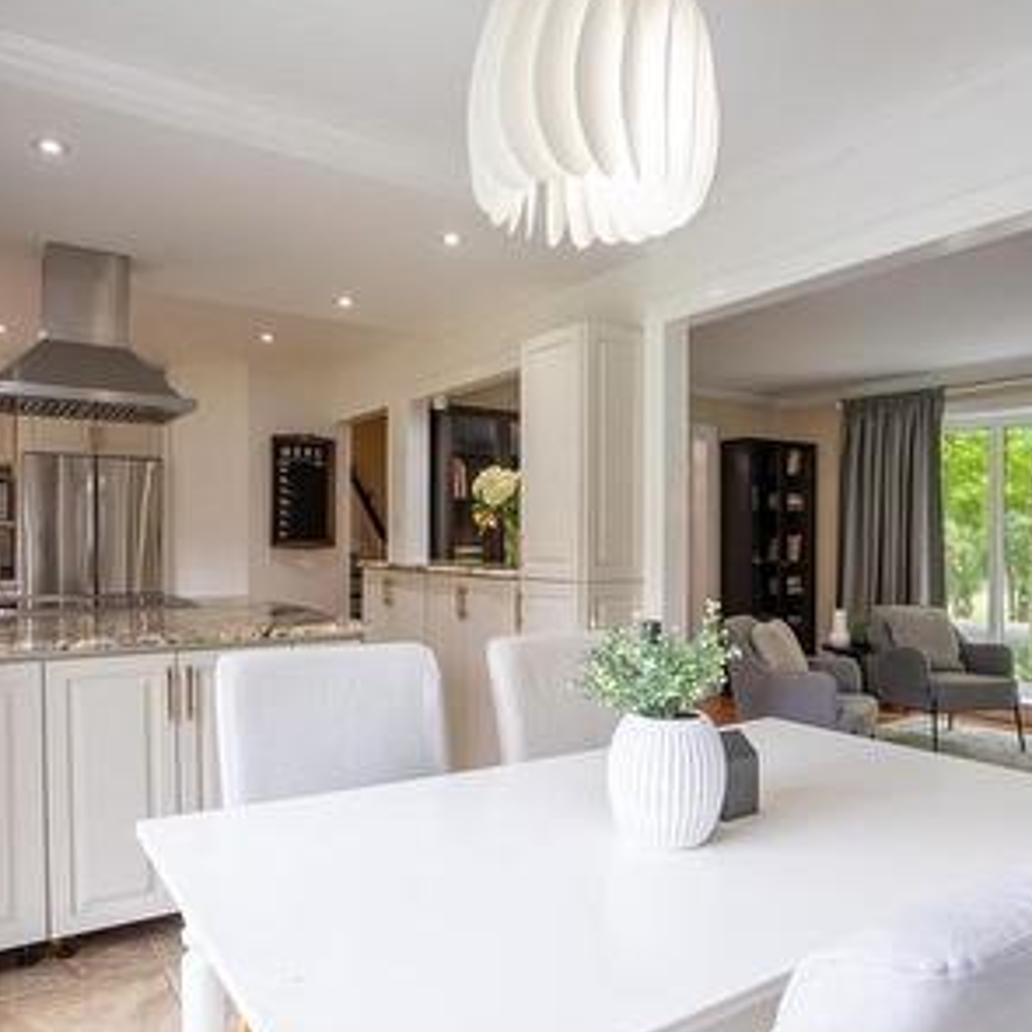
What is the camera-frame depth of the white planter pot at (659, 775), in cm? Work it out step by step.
Edges: (666, 717), (666, 852)
Physical span across the view ~ 19.2 cm
Apparent span = 852 - 717 = 135 px
Focal length ~ 840 px
Distance = focal length * physical span / apparent span = 840 * 19.2 / 135 = 119.5 cm
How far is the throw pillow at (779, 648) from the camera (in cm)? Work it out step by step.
Edges: (753, 623), (809, 671)
Physical span across the view ~ 36.5 cm
Apparent span = sqrt((809 - 753)**2 + (671 - 623)**2) = 74 px
Distance = focal length * physical span / apparent span = 840 * 36.5 / 74 = 414.3 cm
